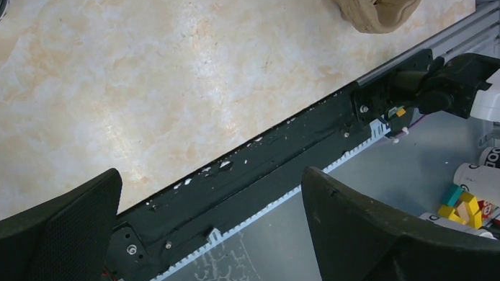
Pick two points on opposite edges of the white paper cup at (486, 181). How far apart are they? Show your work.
Physical size ≈ 7.3 cm
Edges: (480, 198), (492, 167)
Size in pixels = √((492 − 480)² + (198 − 167)²) = 33 px
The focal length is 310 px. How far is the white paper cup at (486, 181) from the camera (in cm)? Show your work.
Distance = focal length × physical size ÷ size in pixels = 310 × 7.3 ÷ 33 = 68.6 cm
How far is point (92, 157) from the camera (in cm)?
38.9
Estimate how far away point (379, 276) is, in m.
0.08
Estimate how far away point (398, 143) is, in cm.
61.1
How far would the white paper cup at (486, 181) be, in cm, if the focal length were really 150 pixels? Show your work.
Distance = focal length × physical size ÷ size in pixels = 150 × 7.3 ÷ 33 = 33.2 cm
